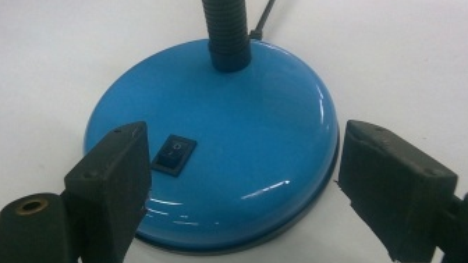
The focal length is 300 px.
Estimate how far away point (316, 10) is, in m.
0.249
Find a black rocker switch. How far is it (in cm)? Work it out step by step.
Location: (177, 148)
Edge pixels: (163, 171), (182, 138)
Size in pixels = √((182 − 163)² + (171 − 138)²) = 38 px
Actual size ≈ 1.9 cm
Depth = focal length × actual size / size in pixels = 300 × 1.9 / 38 = 15.0 cm
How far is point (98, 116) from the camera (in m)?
0.168
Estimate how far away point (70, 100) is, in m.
0.218
